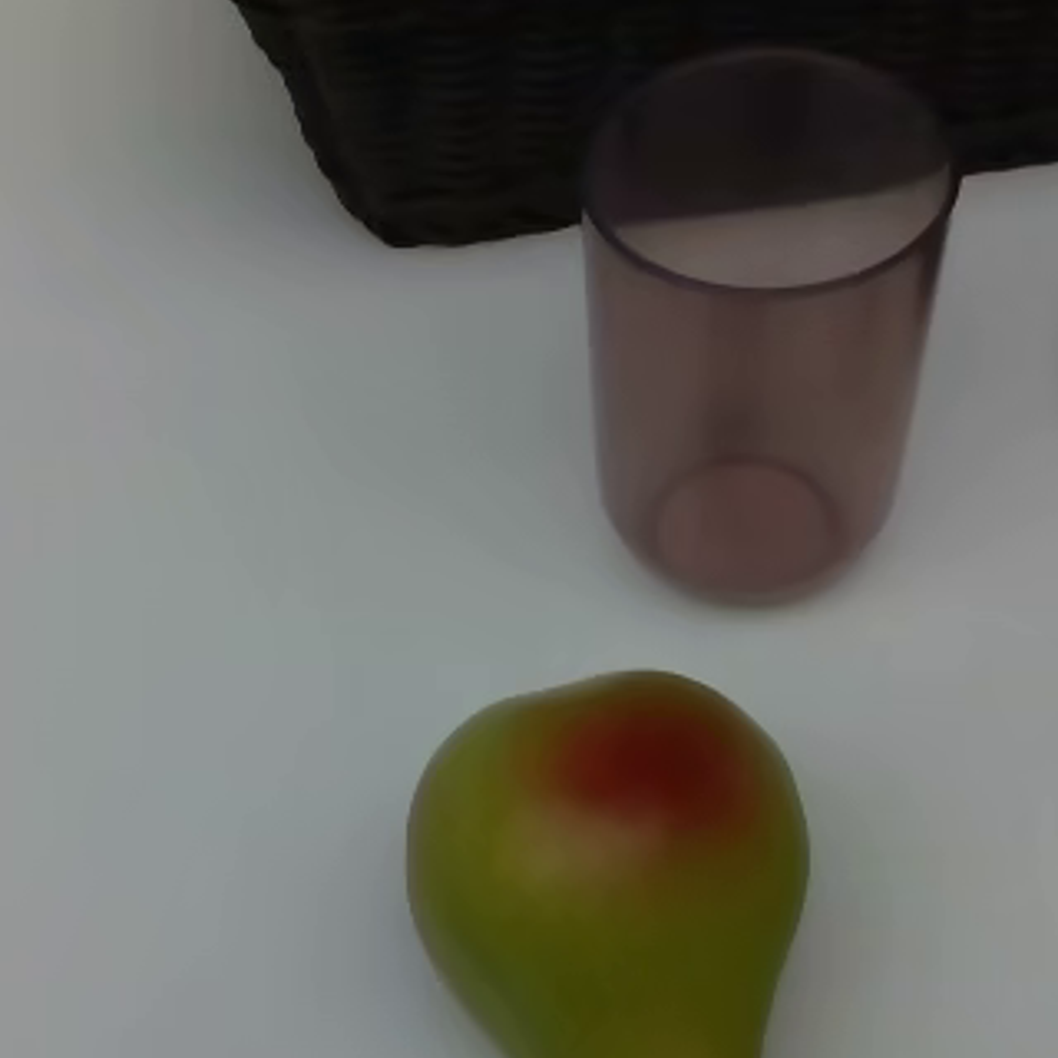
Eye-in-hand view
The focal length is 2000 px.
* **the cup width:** 2.5 in
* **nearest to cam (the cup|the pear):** the pear
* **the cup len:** 4.3 in
